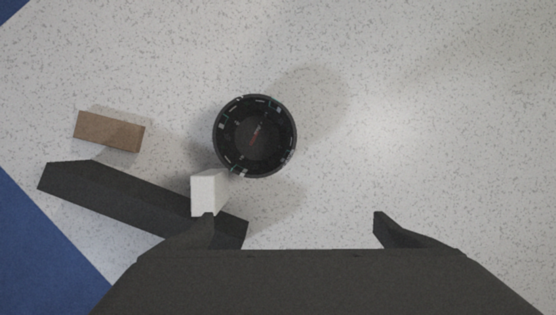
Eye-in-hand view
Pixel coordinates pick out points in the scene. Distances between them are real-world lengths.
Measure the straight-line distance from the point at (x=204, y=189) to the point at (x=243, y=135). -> Around 3 in.
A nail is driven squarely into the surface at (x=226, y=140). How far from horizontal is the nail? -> Around 14°.
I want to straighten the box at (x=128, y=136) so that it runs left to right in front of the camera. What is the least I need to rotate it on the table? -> Around 14°.
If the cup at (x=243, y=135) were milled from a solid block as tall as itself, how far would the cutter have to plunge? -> Around 2 in.
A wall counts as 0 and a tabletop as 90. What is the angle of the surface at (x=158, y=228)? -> Around 90°.
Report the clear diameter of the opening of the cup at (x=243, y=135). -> Around 2 in.
